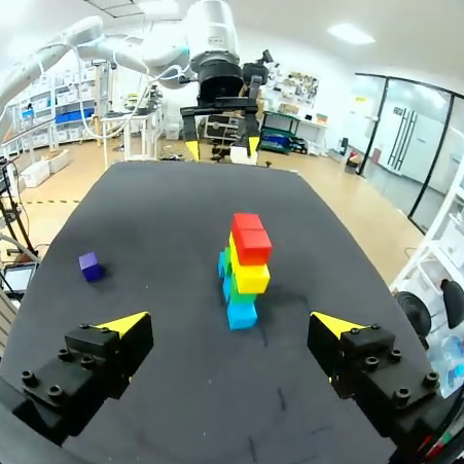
<question>If image x increased to the left instead, would the x of the blue cube near column 242, row 314 minus the x of the purple cube near column 91, row 268 be positive or negative?</question>
<answer>negative</answer>
<question>If a sideways scanning beam hits the blue cube near column 242, row 314 after the purple cube near column 91, row 268, is it travelling toward the left or right?</question>
<answer>right</answer>
